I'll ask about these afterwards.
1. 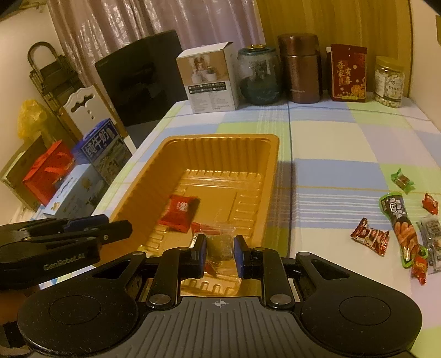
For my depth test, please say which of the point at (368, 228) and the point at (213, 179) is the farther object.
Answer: point at (213, 179)
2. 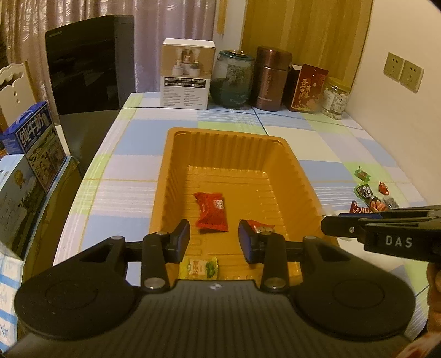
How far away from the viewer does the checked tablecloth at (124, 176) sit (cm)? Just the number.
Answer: 33.3
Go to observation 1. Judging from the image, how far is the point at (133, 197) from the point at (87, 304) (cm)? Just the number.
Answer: 26.6
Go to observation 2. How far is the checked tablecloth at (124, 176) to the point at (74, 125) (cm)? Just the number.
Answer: 62.4
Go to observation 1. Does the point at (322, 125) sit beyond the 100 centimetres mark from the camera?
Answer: no
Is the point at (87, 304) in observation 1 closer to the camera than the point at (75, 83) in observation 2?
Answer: yes
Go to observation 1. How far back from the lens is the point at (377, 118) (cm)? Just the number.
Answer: 38.4
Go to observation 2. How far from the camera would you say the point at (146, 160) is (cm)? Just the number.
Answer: 37.2
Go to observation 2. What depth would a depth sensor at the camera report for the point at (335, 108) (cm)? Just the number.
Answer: 62.3
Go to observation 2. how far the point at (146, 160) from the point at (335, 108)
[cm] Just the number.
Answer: 65.2
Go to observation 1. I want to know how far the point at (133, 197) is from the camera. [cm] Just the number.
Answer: 29.4
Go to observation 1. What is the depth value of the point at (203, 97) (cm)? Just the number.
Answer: 53.3
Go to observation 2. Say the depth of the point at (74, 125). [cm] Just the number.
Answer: 71.1
